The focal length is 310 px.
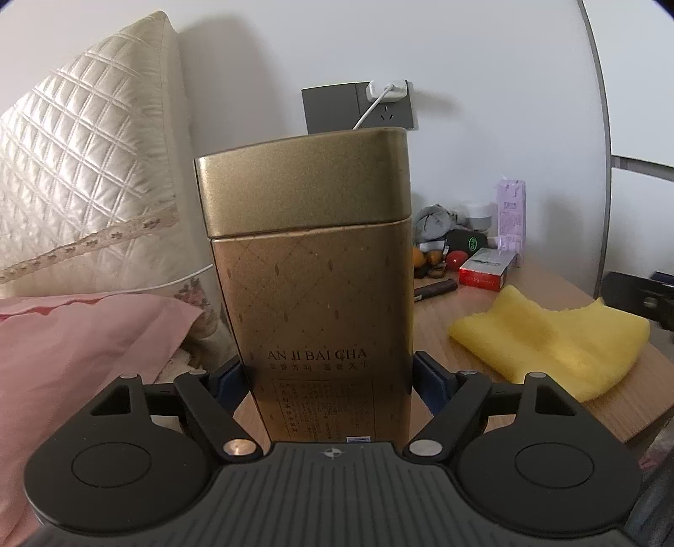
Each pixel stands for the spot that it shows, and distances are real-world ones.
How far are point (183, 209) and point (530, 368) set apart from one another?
0.453 meters

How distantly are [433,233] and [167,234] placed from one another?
38.4 centimetres

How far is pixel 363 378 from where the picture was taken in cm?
11.1

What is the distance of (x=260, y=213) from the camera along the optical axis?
95 millimetres

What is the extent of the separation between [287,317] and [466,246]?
0.401 m

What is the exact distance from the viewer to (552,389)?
0.242 feet

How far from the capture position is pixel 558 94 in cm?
39.9

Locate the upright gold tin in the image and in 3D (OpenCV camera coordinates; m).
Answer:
(311, 269), at (-0.006, -0.004, 0.098)

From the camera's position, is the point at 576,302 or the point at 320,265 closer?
the point at 320,265

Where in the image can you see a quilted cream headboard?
(84, 139)

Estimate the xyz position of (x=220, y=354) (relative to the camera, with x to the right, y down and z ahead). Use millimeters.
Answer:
(-178, 113, 477)

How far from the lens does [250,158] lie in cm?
8.9

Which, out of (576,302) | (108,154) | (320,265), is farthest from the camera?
(108,154)

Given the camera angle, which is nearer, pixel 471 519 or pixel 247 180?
pixel 471 519

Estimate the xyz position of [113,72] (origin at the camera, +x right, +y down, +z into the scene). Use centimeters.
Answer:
(-31.8, -30.8, 30.0)

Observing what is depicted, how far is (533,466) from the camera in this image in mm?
47

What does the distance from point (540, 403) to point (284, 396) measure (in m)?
0.091

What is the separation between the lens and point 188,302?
43.9cm

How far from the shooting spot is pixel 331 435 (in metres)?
0.121
